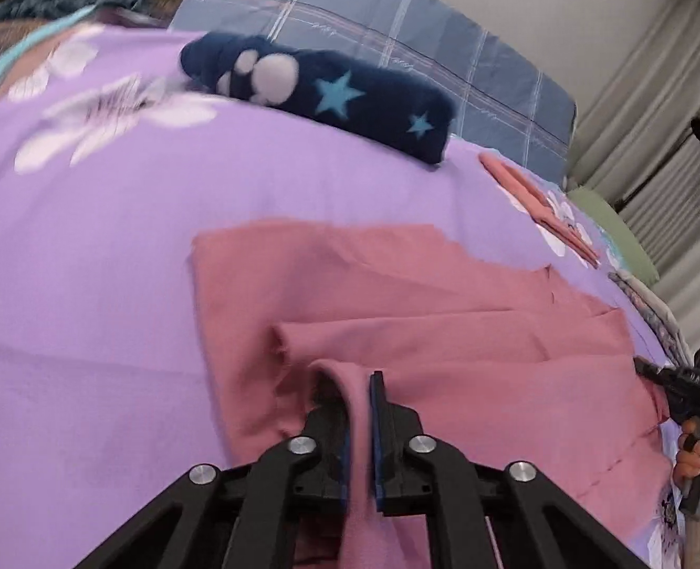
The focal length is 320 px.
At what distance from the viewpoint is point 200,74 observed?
1.062 feet

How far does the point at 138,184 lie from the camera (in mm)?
158

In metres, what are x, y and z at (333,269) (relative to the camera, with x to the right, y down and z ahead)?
(-0.009, -0.008, 0.164)

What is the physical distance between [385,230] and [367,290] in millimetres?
61

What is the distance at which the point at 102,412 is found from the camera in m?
0.082

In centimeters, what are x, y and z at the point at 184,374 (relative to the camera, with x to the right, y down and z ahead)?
(-6.1, 3.3, 10.5)

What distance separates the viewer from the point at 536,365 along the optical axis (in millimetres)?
180

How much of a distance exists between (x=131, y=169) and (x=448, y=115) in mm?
308

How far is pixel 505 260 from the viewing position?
0.275m

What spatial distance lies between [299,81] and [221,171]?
7.47 inches

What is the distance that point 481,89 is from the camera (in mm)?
894

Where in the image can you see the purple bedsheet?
[78, 254]

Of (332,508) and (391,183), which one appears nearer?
(332,508)

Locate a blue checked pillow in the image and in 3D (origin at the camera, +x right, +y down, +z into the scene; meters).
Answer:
[419, 49], at (0.203, -0.722, 0.776)

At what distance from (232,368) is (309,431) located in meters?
0.043

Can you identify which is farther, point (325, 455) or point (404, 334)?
point (404, 334)

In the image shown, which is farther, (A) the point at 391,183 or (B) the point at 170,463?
(A) the point at 391,183

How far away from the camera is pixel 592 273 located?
1.287 feet

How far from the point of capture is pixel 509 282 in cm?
24.8

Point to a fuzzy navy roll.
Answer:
[325, 96]
